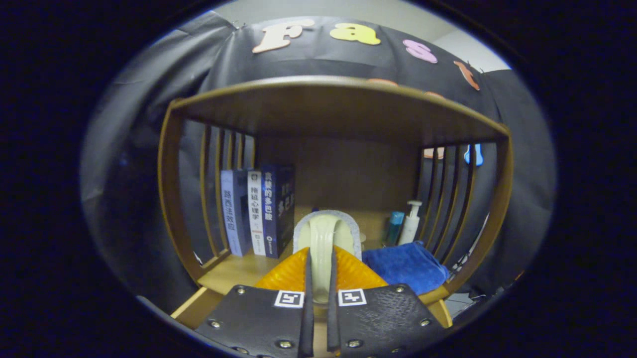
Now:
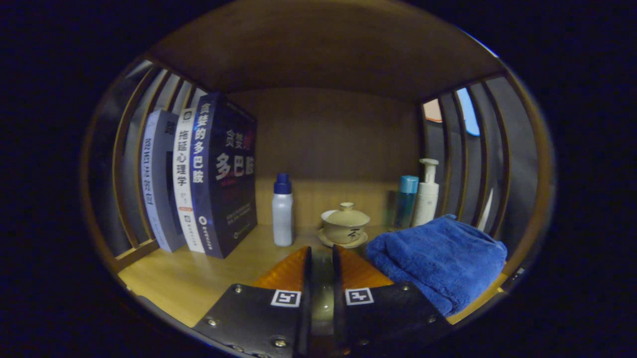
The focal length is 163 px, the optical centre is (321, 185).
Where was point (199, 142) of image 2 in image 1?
[268, 198]
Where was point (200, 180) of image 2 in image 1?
[270, 218]
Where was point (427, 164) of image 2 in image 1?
[413, 205]
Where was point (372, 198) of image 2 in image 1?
[374, 221]
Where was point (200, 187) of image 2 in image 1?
[269, 222]
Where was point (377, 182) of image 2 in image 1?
[377, 211]
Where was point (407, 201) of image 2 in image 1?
[394, 227]
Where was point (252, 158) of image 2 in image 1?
[293, 194]
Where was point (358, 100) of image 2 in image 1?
[370, 149]
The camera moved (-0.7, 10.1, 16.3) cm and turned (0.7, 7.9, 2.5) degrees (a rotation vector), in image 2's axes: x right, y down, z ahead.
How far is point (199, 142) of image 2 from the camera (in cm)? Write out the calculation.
Same point in image 1: (268, 198)
Lens distortion: too large to triangulate
Estimated depth ≈ 15.4 cm
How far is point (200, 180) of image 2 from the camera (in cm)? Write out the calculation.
Same point in image 1: (270, 218)
Lens distortion: too large to triangulate
Estimated depth ≈ 16.1 cm
